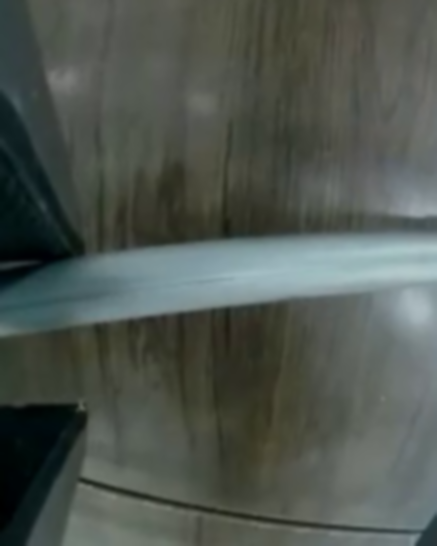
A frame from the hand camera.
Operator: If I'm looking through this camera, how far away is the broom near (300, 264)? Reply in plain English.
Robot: The broom near (300, 264) sits about 9.4 cm away.
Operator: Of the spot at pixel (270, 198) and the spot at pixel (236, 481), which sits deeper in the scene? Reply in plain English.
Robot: That's the spot at pixel (236, 481).
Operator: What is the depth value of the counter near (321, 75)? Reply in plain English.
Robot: Maybe 15.9 cm.
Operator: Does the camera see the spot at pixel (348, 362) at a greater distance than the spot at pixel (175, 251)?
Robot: yep
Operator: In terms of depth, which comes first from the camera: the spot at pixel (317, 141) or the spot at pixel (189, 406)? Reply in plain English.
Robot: That's the spot at pixel (317, 141).
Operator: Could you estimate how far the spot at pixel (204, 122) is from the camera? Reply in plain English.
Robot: It's about 17.8 cm away.
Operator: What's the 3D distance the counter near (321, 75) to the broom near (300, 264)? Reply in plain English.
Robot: Close to 12.6 cm.
